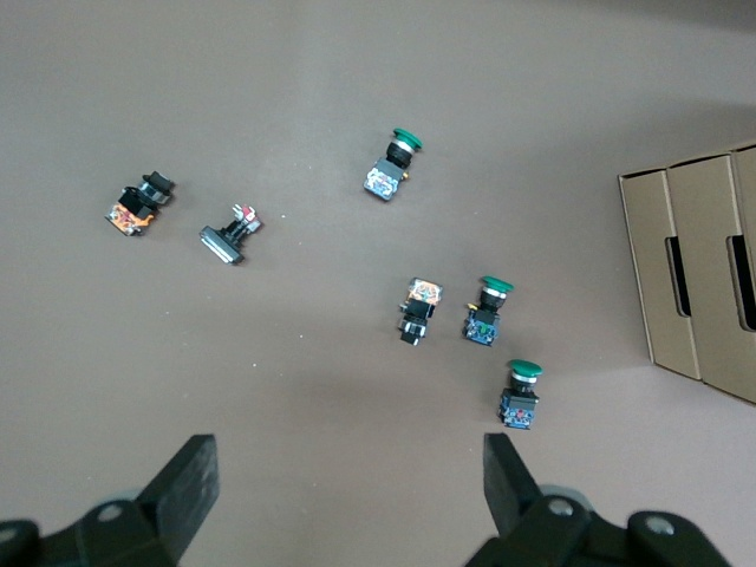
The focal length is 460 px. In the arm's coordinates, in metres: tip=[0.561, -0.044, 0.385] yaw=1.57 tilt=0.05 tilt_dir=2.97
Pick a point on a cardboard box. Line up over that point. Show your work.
Cardboard box: pixel (689, 209)
Going straight down, the gripper lands at: (366, 315)
Gap right in the image ≈ 0.320 m
Gap up in the image ≈ 0.110 m
Image right, in the arm's axes = (cos(yaw), sin(yaw)) = (cos(1.57), sin(1.57)) = (0.001, 1.000)
Image up, in the arm's axes = (-sin(yaw), cos(yaw)) = (-1.000, 0.001)
Move = gap right × image right + gap up × image up = 0.320 × (0.001, 1.000) + 0.110 × (-1.000, 0.001) = (-0.110, 0.320) m
Target = tip + move = (0.561, -0.044) + (-0.110, 0.320) = (0.451, 0.276) m
Length of the move = √((-0.110)² + 0.320²) = 0.338 m
Lined up to begin with (within 0.02 m)? 0.338 ≥ 0.02, so no
